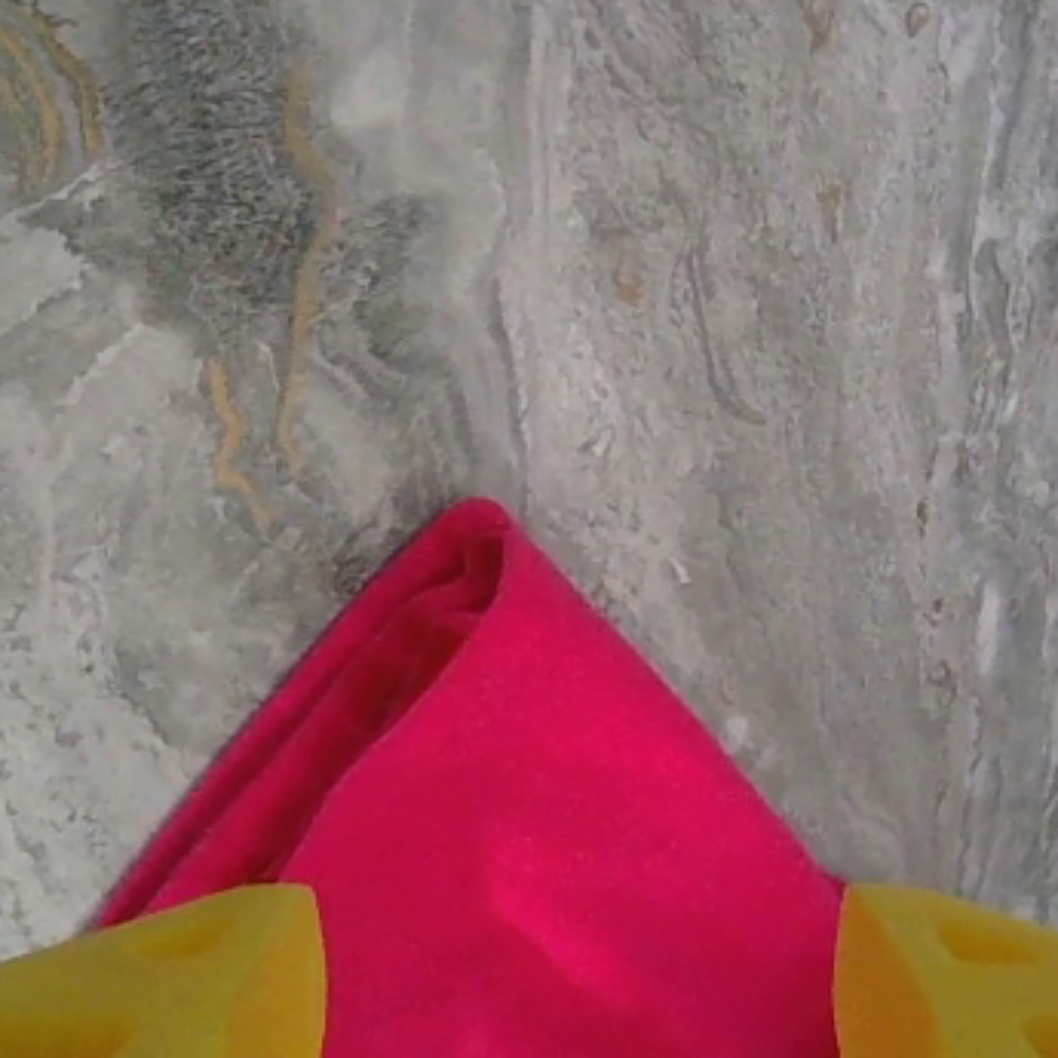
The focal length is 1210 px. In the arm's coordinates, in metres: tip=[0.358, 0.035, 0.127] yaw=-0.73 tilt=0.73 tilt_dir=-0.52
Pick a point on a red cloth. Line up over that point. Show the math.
Red cloth: pixel (578, 927)
Going straight down, the gripper lands at: (67, 565)
Error right in the image ≈ 0.093 m
Error up in the image ≈ -0.104 m
Image right, in the arm's axes = (cos(yaw), sin(yaw)) = (cos(-0.73), sin(-0.73)) = (0.745, -0.667)
Image up, in the arm's axes = (-sin(yaw), cos(yaw)) = (0.667, 0.745)
Move = error right × image right + error up × image up = 0.093 × (0.745, -0.667) + (-0.104) × (0.667, 0.745) = (0.000, -0.140) m
Goal = tip + move = (0.358, 0.035) + (0.000, -0.140) = (0.358, -0.105) m
Length of the move = √(0.000² + (-0.140)²) = 0.140 m
Lined up before moving (within 0.02 m)? 0.140 ≥ 0.02, so no
